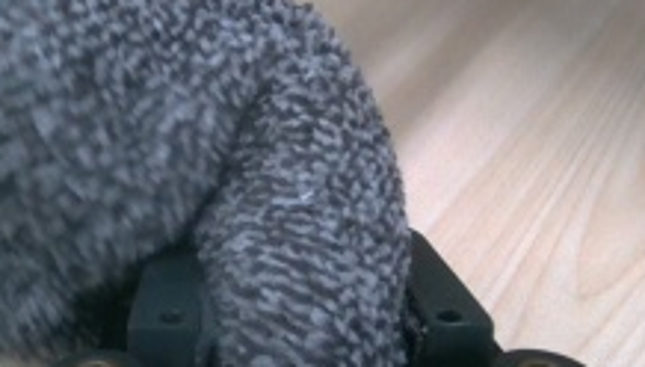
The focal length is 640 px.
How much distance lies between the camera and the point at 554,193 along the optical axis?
0.176m

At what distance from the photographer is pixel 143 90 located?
0.073 metres

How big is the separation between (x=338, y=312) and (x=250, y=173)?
0.020 metres

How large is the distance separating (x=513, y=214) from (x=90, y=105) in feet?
0.404

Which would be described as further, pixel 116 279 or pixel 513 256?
pixel 513 256

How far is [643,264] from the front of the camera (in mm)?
177

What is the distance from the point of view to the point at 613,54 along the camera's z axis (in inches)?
8.17

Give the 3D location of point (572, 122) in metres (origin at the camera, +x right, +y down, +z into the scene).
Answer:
(0.067, -0.016, 0.189)

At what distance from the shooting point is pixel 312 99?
0.080 meters

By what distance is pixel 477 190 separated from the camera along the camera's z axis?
0.168 meters

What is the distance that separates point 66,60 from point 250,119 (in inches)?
0.89

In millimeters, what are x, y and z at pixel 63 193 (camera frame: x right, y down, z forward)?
(-30, 1, 71)

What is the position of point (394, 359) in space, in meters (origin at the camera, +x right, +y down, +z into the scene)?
(0.008, 0.020, 0.073)

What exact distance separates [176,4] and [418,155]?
99mm

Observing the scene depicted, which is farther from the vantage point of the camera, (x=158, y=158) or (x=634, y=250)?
(x=634, y=250)

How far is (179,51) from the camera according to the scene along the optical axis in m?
0.075

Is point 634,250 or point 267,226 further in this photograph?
point 634,250

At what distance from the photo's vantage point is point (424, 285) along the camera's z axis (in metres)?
0.080

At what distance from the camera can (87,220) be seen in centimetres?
7.3
